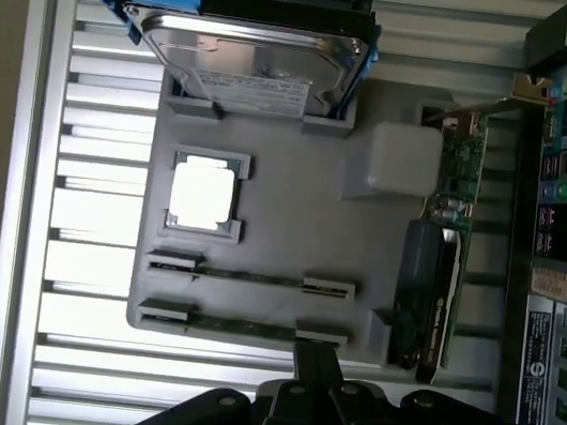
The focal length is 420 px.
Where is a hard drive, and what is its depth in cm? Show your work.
Pixel: (261, 54)
Edge pixels: (121, 18), (369, 66)
Span in pixels = √((369 - 121)² + (66 - 18)²) = 253 px
Actual span ≈ 10.9 cm
Distance from the camera = focal length · actual span / span in pixels = 420 · 10.9 / 253 = 18.1 cm
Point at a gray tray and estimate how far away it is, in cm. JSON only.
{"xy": [292, 225], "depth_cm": 30.9}
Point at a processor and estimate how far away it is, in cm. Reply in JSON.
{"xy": [203, 195], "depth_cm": 29.6}
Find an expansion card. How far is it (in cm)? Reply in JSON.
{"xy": [442, 245], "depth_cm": 23.7}
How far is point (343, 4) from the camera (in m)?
0.16
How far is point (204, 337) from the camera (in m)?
0.29
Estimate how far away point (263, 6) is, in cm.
16.3
